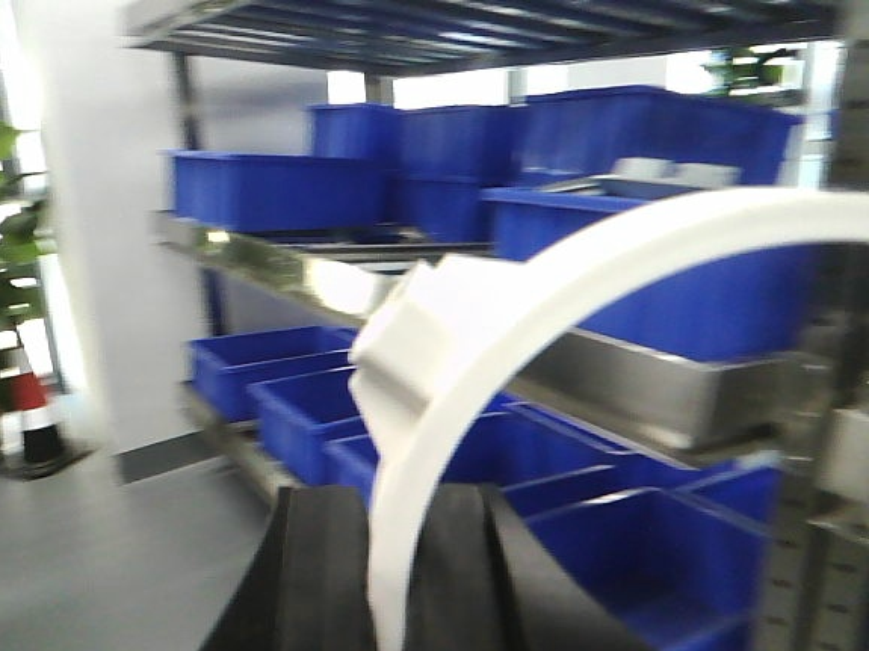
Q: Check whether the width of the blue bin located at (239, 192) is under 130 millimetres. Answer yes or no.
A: no
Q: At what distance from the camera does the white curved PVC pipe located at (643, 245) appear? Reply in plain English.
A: It's roughly 94 millimetres from the lens.
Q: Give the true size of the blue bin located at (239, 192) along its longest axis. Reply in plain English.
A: I'd guess 550 millimetres.
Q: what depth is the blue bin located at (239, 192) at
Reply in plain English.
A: Around 1703 millimetres.
